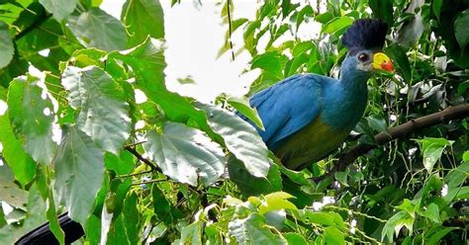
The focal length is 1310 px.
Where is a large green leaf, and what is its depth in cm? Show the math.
Location: (156, 82)
Opposite edges: (132, 48), (211, 134)
Span in the image = √((211 − 132)² + (134 − 48)²) = 117 px
True span ≈ 19.6 cm
Depth = focal length × true span / span in the image = 1310 × 19.6 / 117 = 219.5 cm
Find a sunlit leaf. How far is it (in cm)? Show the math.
Location: (78, 173)
Opposite edges: (75, 126), (81, 223)
Span in the image = √((81 − 75)² + (223 − 126)²) = 97 px
True span ≈ 15.5 cm
Depth = focal length × true span / span in the image = 1310 × 15.5 / 97 = 209.3 cm
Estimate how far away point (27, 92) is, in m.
2.114
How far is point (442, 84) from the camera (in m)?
3.241
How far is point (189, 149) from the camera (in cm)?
220.6
